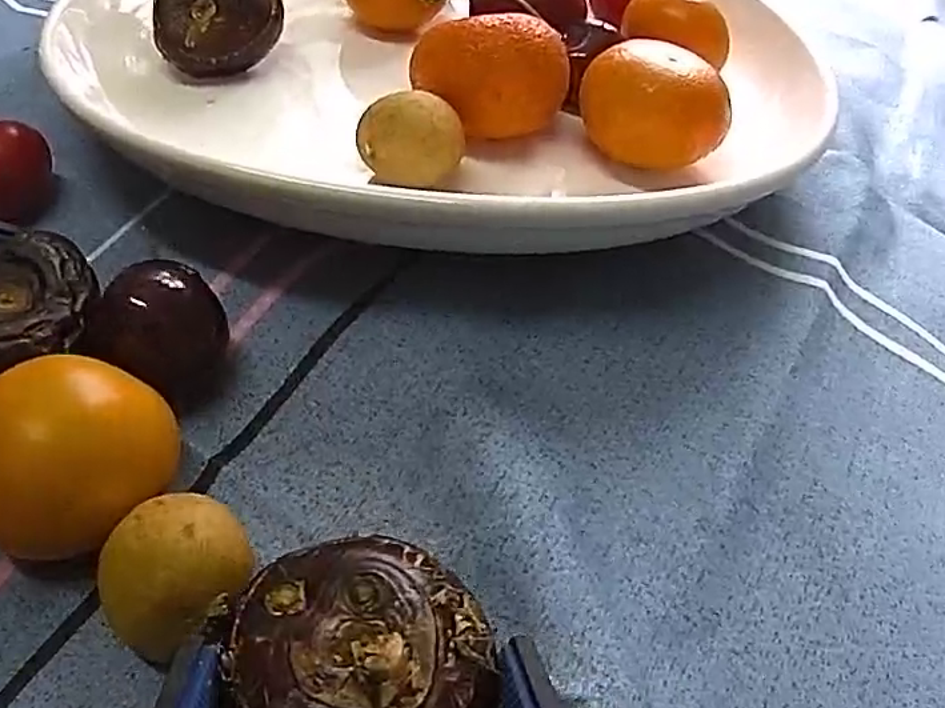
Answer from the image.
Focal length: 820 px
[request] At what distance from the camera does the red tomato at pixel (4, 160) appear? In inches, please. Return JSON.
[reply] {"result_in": 7.9}
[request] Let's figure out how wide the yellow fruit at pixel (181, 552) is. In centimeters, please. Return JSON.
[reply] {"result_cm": 2.1}
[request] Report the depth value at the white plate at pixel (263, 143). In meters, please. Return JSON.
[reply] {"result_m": 0.222}
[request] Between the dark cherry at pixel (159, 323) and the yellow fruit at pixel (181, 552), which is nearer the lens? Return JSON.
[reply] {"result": "yellow fruit"}
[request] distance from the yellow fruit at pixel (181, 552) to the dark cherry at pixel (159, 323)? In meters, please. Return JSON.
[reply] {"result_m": 0.052}
